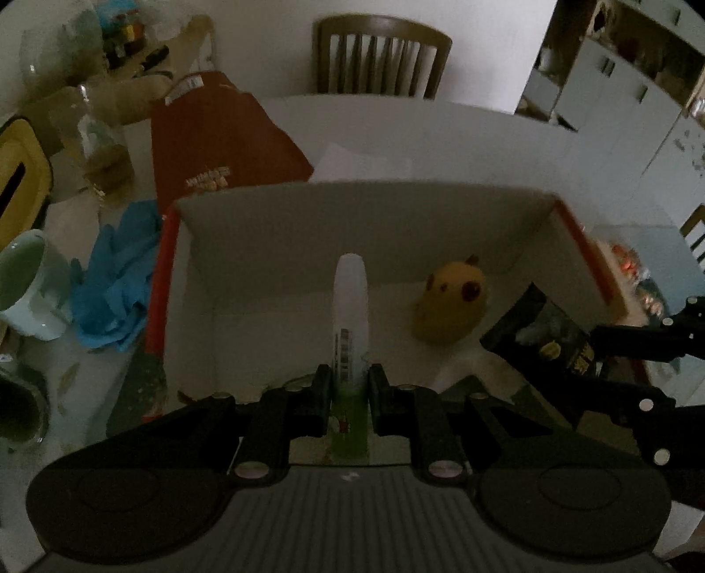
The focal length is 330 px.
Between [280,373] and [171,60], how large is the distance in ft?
2.328

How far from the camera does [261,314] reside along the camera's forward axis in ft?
0.837

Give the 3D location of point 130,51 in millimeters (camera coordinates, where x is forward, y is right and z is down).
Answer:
(535, -566, -629)

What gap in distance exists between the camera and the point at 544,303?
0.526 ft

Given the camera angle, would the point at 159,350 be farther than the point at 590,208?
No

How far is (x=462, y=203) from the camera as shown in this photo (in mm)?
212

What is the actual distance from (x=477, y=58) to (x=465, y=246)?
124.5cm

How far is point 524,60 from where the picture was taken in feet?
3.298

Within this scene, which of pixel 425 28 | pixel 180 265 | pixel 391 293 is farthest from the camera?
pixel 425 28

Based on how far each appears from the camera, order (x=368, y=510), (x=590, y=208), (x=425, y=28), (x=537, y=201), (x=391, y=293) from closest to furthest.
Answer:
(x=368, y=510), (x=537, y=201), (x=391, y=293), (x=590, y=208), (x=425, y=28)

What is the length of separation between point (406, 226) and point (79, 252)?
332 mm

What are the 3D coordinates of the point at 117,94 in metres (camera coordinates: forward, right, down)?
(0.341, -0.352, -0.305)

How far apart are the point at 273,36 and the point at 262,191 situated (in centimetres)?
102.0

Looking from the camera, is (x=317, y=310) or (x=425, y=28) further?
(x=425, y=28)

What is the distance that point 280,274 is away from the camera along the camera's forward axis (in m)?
0.239

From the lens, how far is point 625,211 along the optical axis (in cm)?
42.7

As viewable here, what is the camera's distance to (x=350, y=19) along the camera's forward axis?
0.781 metres

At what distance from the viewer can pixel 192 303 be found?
18.1 cm

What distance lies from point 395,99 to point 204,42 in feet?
1.964

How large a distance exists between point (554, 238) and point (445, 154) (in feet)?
0.772

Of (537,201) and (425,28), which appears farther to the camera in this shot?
(425,28)

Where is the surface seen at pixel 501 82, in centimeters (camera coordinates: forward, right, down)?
(111.1, 66.8, -92.0)

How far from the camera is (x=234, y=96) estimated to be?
0.341 meters
